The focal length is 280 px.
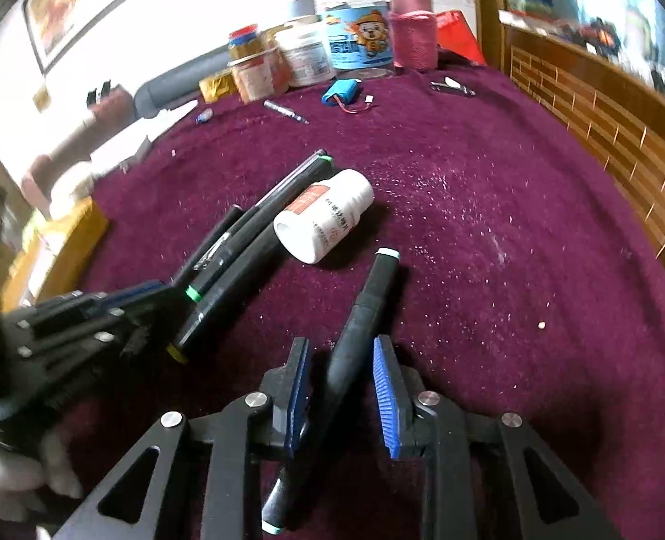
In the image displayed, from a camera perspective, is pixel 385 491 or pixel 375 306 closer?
pixel 385 491

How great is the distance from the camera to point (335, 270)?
6.25 inches

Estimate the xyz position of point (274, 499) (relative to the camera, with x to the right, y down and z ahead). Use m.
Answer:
(-0.024, 0.091, 0.084)

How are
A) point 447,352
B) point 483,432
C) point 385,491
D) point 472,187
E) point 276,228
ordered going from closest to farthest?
point 483,432
point 385,491
point 447,352
point 276,228
point 472,187

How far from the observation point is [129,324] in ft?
0.404

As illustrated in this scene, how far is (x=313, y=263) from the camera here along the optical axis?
0.512 ft

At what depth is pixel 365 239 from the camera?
168 millimetres

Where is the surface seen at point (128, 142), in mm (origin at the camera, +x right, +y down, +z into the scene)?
(-459, -288, 465)

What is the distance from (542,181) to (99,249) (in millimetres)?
440

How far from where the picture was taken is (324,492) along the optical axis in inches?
3.57

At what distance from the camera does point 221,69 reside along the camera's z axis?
1125 mm

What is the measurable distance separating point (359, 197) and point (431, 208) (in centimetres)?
5.3

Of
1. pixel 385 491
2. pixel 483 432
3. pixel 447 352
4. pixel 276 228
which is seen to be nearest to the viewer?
pixel 483 432

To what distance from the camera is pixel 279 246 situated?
0.170 meters

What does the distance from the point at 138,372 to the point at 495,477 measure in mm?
189

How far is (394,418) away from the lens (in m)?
0.068

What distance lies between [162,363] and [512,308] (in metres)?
0.200

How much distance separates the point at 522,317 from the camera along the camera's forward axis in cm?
11.8

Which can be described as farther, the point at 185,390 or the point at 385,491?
the point at 185,390

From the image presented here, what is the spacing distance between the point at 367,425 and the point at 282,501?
0.050 m

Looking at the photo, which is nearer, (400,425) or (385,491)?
(400,425)

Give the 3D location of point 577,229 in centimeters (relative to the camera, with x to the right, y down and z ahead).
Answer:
(16.9, -2.9, 13.9)

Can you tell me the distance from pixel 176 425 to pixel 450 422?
74 millimetres
